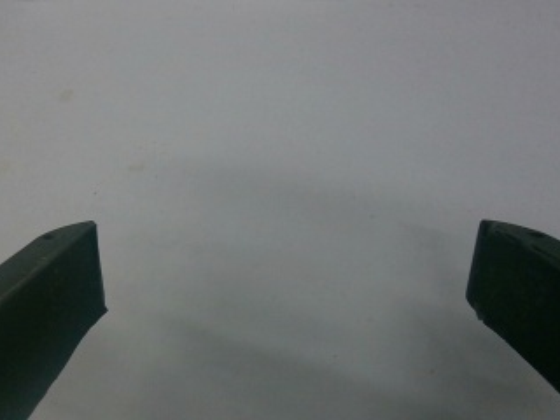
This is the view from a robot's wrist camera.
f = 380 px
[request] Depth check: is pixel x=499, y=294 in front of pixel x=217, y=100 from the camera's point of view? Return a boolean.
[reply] true
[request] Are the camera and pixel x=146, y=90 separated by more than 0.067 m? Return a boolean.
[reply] true
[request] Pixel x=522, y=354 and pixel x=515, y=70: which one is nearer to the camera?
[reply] pixel x=522, y=354
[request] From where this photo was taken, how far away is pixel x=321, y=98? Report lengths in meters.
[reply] 0.157
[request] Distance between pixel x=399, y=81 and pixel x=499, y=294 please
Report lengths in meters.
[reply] 0.103
